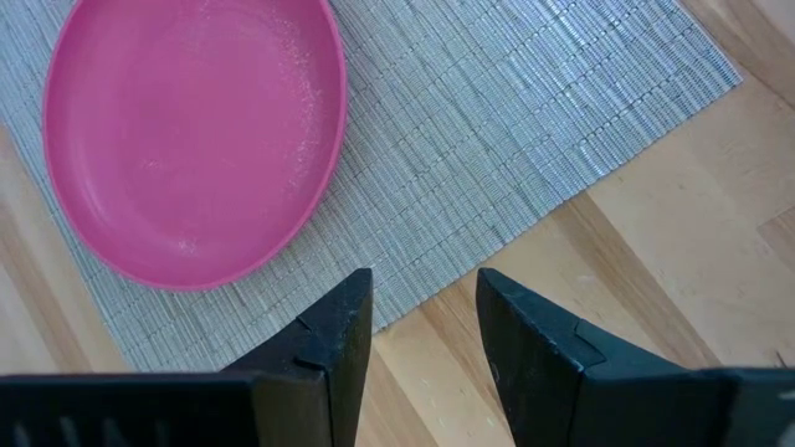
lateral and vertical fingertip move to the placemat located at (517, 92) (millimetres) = right by 47; up by 46
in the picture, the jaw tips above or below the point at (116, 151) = below
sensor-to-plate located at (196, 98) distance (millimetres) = 236
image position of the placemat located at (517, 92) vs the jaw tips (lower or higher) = higher
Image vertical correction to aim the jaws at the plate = up
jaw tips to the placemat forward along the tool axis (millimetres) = 106
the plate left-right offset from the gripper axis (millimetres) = left by 127
